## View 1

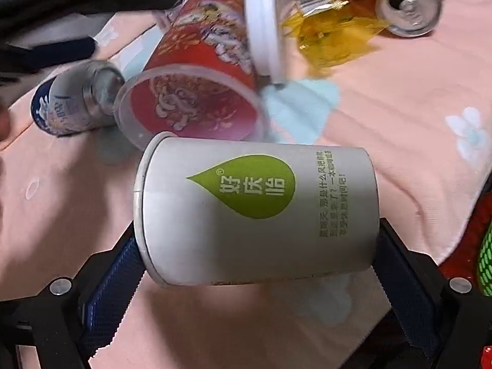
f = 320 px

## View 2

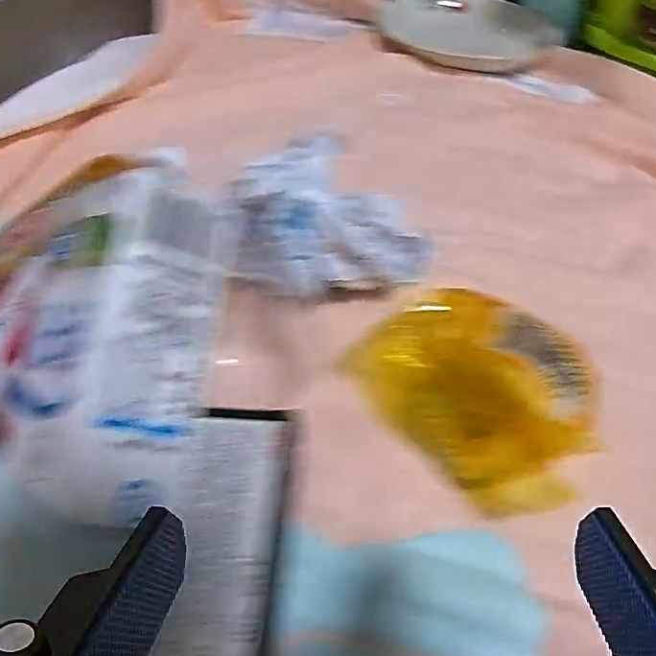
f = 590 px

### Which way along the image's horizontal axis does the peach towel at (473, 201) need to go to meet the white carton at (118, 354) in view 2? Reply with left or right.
Left.

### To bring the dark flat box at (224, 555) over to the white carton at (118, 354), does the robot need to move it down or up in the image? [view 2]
Up.

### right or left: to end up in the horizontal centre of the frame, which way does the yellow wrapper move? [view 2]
Left.

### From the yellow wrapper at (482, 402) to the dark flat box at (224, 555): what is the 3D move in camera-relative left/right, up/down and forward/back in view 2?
Left by 0.088 m, then down by 0.048 m, then back by 0.036 m.

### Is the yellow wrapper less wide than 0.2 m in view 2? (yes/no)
Yes.

